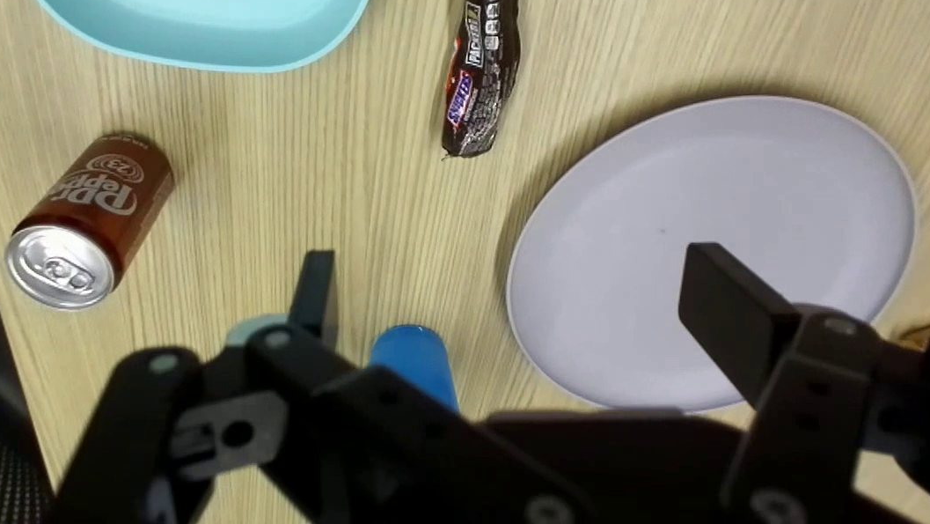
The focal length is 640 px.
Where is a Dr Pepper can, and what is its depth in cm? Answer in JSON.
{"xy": [95, 210], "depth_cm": 33.1}
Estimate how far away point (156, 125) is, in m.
0.398
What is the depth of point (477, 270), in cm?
45.3
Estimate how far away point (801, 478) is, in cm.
7.3
